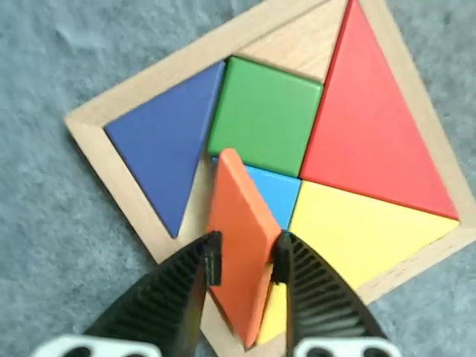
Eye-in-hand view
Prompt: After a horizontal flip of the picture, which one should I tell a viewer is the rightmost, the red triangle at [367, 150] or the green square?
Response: the green square

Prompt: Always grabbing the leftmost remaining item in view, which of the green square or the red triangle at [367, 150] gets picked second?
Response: the red triangle

